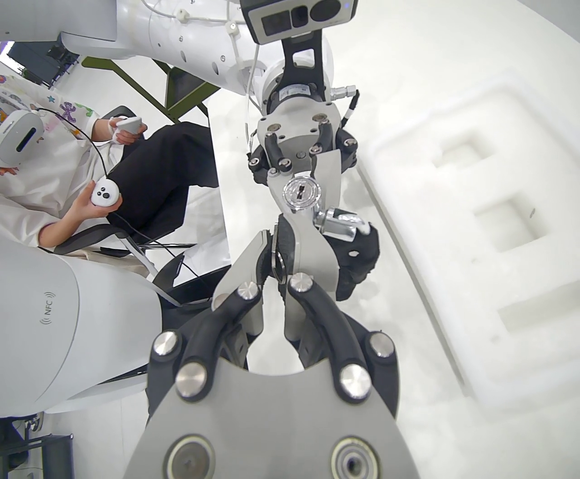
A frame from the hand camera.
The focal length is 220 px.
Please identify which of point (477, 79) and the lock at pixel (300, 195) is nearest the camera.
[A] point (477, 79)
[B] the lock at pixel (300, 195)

B

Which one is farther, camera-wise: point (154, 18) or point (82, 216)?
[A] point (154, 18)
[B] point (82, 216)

B

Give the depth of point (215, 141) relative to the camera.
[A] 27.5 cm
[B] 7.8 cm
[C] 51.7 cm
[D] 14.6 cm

C

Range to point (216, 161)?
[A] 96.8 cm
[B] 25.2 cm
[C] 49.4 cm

C

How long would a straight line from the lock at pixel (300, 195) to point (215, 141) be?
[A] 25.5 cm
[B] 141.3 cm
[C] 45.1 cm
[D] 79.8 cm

C

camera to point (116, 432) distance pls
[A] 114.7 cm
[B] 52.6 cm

A

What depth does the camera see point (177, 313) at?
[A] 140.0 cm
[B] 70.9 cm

B

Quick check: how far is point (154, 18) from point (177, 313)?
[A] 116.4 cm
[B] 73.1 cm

B

